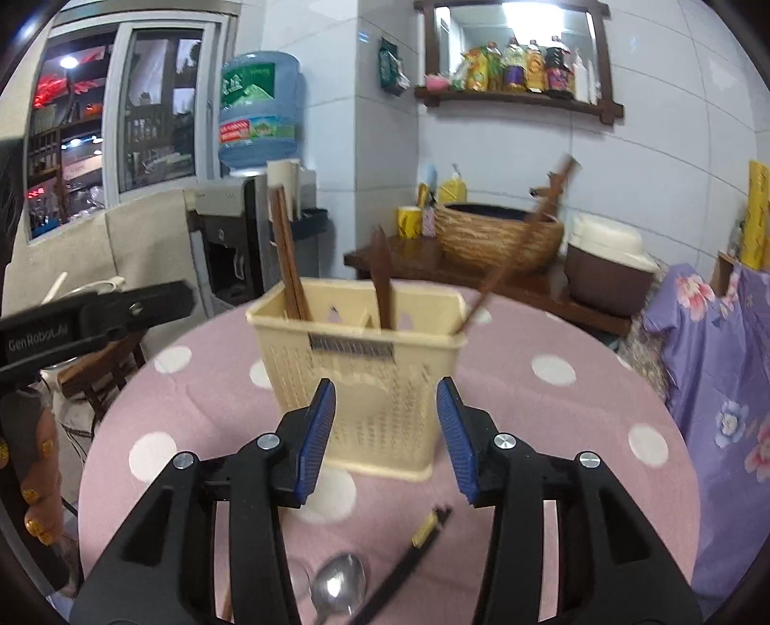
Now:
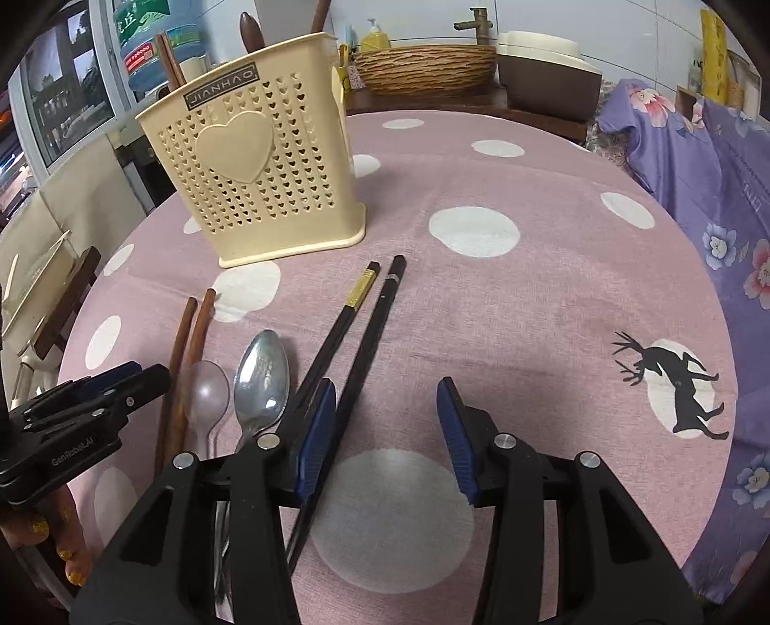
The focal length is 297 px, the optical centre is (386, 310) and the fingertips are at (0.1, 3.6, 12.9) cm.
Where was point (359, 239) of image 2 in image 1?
[427, 476]
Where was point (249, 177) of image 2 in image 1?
[351, 418]
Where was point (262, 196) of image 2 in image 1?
[357, 431]
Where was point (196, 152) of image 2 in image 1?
[306, 378]
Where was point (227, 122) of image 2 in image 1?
[347, 376]
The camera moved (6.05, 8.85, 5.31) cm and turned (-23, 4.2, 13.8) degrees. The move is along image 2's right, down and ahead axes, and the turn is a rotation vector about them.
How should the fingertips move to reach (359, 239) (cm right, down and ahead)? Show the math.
Match in image 1: (427, 476)
Lens distortion: too large to triangulate
Estimated depth ≈ 22.0 cm
Right of the camera = (x - centre x) × depth / focal length = (359 - 386) × 22.0 / 297 = -2.0 cm
Down from the camera = (y - centre y) × depth / focal length = (239 - 310) × 22.0 / 297 = -5.3 cm
Offset = (right, down, depth) - fingertips = (-2.0, -5.3, 22.0) - (0.1, 3.6, 12.9) = (-2.1, -8.9, 9.1) cm
Is that point where the fingertips would close? no
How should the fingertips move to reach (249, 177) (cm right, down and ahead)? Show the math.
Match in image 1: (351, 418)
Lens distortion: too large to triangulate
Estimated depth ≈ 16.9 cm
Right of the camera ≈ -9.2 cm
Down from the camera ≈ -8.9 cm
Offset = (right, down, depth) - fingertips = (-9.2, -8.9, 16.9) - (0.1, 3.6, 12.9) = (-9.3, -12.5, 4.0) cm
Is that point where the fingertips would close? no
